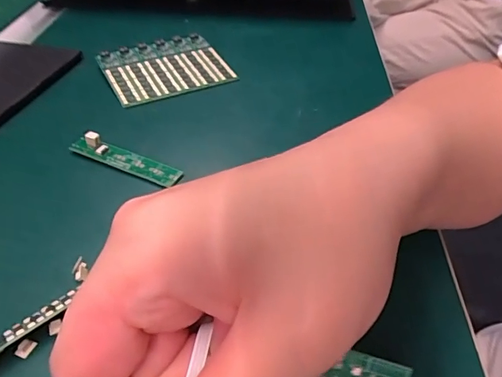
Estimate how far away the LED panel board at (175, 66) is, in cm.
39.3
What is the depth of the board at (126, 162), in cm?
29.6
